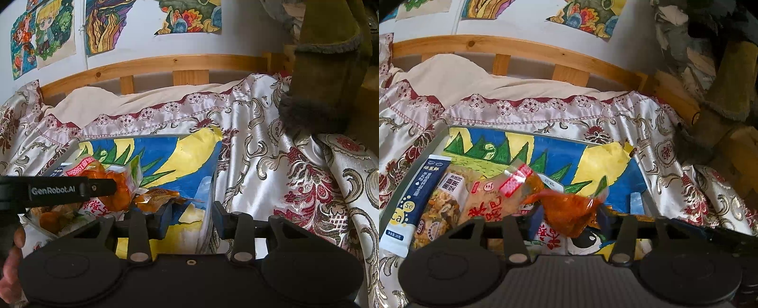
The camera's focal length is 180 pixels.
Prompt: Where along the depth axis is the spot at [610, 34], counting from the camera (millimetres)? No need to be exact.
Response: 490 millimetres

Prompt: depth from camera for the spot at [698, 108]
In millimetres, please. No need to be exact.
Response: 390 millimetres

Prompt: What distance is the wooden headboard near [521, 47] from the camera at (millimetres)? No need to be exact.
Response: 419 millimetres

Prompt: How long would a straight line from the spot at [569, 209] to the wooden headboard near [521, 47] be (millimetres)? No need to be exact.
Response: 490 millimetres

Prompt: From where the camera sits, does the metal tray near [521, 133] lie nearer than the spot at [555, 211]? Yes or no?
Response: No

